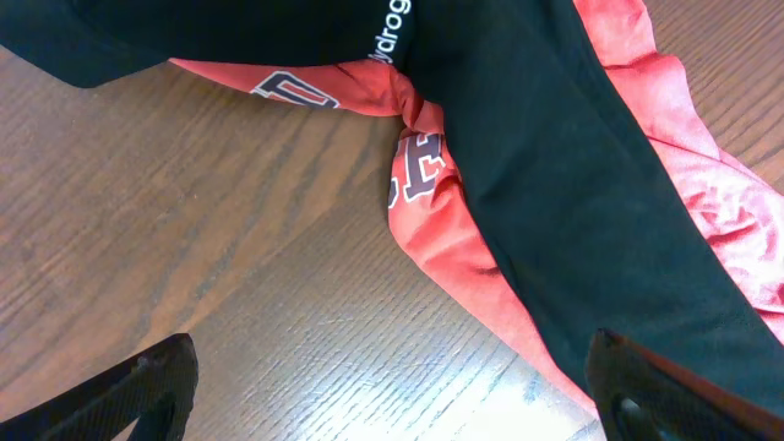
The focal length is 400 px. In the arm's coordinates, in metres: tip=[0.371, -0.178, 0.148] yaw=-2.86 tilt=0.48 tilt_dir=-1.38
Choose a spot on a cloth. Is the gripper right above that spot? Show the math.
Cloth: pixel (733, 203)
Spot straight below the gripper: (378, 287)
Offset right in the picture ≈ 0.224 m
Offset up in the picture ≈ 0.053 m
Picture right, in the arm's axes = (cos(yaw), sin(yaw)) = (cos(-2.86), sin(-2.86)) = (-0.961, -0.278)
Picture up, in the arm's axes = (-sin(yaw), cos(yaw)) = (0.278, -0.961)
Move = offset right × picture right + offset up × picture up = 0.224 × (-0.961, -0.278) + 0.053 × (0.278, -0.961) = (-0.201, -0.113) m
New position = tip + move = (0.371, -0.178) + (-0.201, -0.113) = (0.170, -0.291) m
Distance to move = √((-0.201)² + (-0.113)²) = 0.231 m
Lined up (within 0.02 m)? 0.231 ≥ 0.02, so no
